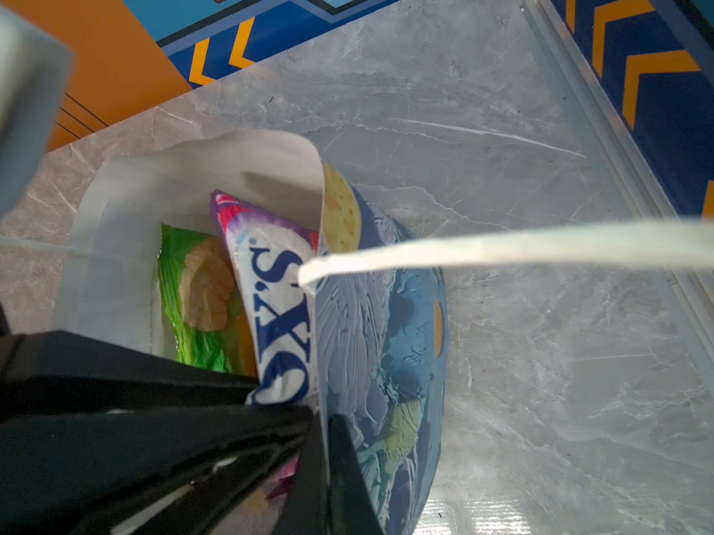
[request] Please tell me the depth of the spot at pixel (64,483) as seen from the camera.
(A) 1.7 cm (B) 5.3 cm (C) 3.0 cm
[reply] B
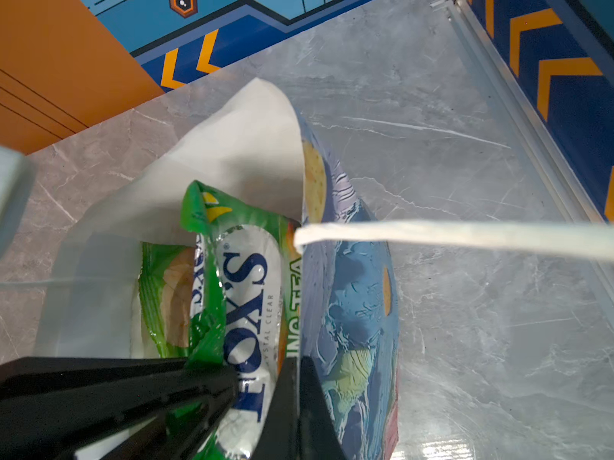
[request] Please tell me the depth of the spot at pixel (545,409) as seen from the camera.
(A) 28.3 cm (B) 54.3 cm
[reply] A
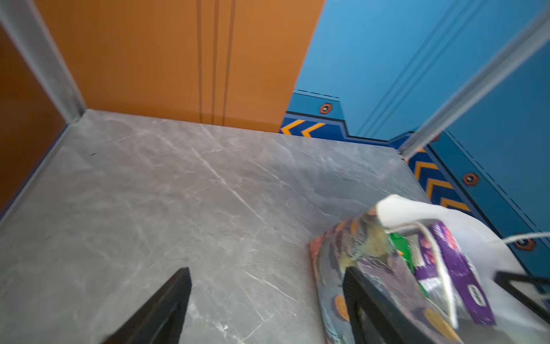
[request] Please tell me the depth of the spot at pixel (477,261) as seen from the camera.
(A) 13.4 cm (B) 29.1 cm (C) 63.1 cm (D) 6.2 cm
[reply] B
